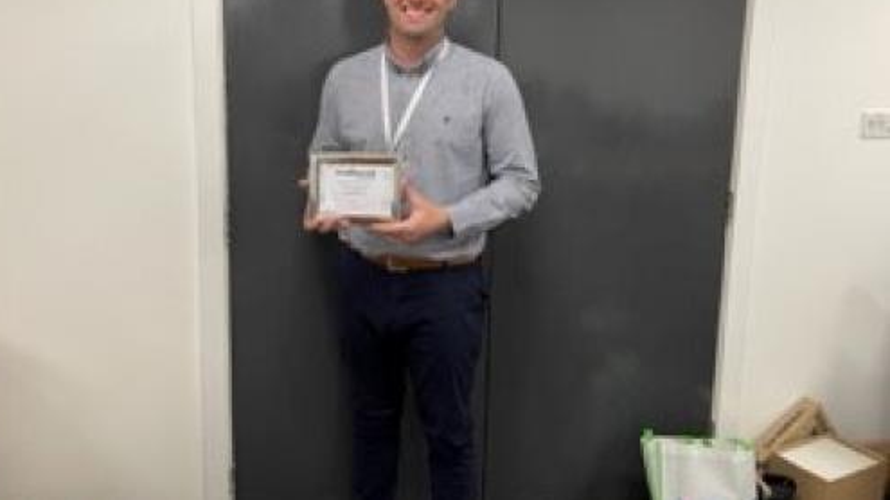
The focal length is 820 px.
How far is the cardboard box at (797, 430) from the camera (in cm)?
250.4
